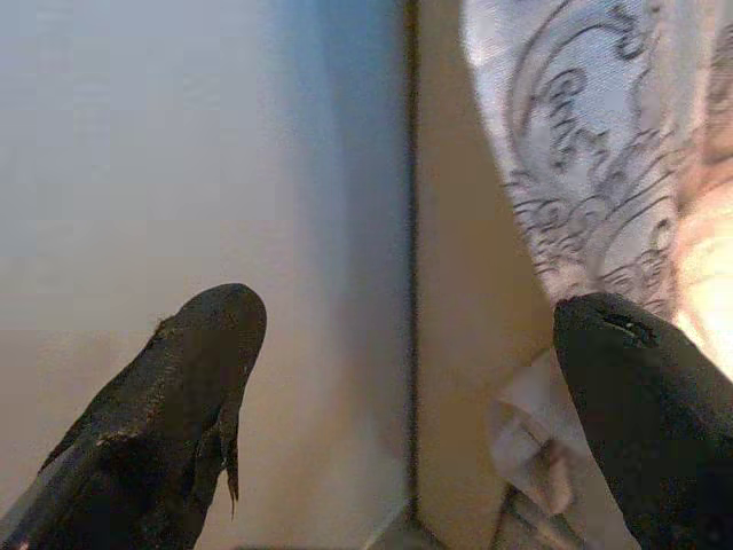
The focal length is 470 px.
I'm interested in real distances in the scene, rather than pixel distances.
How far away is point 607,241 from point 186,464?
0.260 m

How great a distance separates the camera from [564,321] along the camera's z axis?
0.097 m

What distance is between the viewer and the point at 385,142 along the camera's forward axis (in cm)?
35.5

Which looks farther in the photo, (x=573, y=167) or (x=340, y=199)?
(x=340, y=199)

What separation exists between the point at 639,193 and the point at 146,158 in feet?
0.876

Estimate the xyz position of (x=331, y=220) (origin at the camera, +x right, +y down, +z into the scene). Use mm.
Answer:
(-31, -45, 358)

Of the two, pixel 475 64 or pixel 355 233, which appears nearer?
pixel 475 64

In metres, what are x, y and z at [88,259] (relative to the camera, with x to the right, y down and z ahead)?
(-0.153, -0.011, 0.251)

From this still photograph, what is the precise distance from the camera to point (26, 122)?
8.06 inches

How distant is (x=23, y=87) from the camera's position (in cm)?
19.8

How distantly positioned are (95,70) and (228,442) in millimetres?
207

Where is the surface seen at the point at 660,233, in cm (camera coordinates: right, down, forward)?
(16.7, -2.7, 27.0)

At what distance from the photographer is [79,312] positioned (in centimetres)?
26.2

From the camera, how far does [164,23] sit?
0.728 feet

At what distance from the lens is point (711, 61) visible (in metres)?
0.342

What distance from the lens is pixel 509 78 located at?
221 millimetres

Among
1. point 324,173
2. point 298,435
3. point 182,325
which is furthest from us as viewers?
point 298,435

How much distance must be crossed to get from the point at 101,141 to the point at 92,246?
0.188ft

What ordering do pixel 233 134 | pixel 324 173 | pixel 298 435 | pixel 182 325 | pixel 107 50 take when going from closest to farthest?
pixel 182 325 < pixel 107 50 < pixel 233 134 < pixel 324 173 < pixel 298 435

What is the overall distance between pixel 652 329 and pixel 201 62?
24.5cm

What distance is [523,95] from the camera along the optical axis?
0.224m

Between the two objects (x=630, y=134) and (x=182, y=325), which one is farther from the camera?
(x=630, y=134)
